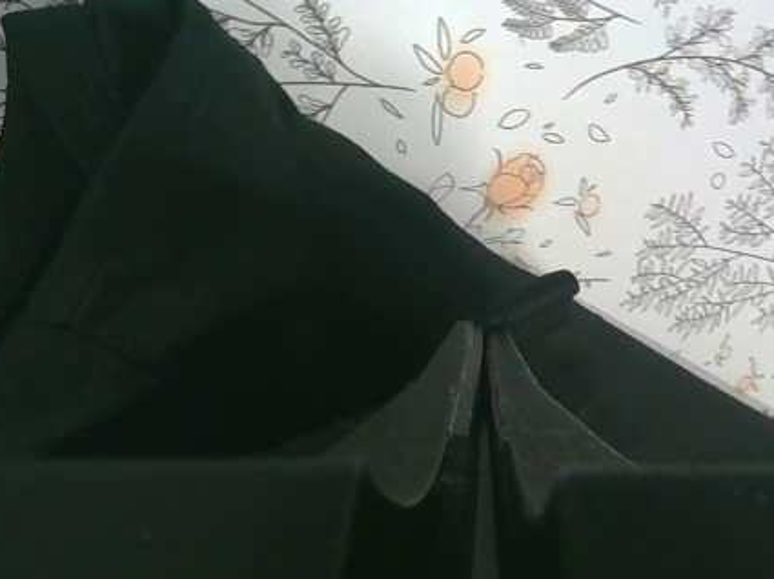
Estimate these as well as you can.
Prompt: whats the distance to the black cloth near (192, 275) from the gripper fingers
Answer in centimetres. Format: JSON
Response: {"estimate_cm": 7.2}

